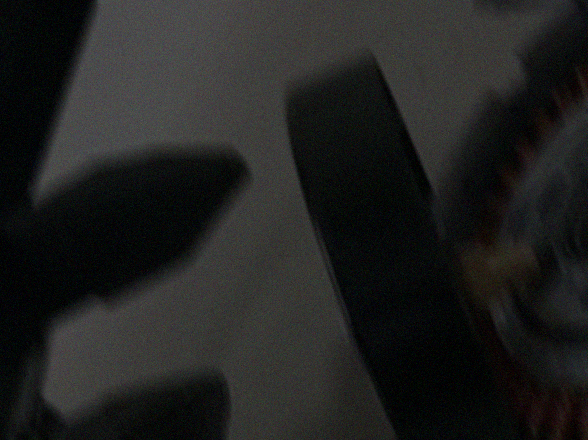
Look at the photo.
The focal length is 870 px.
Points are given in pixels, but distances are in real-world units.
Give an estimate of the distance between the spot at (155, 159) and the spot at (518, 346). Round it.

9cm

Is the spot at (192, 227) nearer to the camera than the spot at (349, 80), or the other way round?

the spot at (349, 80)

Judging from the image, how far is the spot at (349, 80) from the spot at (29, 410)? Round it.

12cm

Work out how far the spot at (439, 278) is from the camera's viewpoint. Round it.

11cm

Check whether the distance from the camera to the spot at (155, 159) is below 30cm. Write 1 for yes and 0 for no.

1

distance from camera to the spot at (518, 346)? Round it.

14cm

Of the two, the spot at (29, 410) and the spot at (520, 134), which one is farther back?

the spot at (29, 410)

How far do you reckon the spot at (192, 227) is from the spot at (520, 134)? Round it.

7cm

